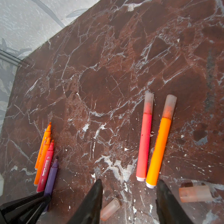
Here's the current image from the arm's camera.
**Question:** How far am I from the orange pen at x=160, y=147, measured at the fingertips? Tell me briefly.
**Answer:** Distance is 10.6 centimetres.

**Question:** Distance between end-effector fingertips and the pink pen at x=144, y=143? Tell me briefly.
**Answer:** My estimate: 11.1 centimetres.

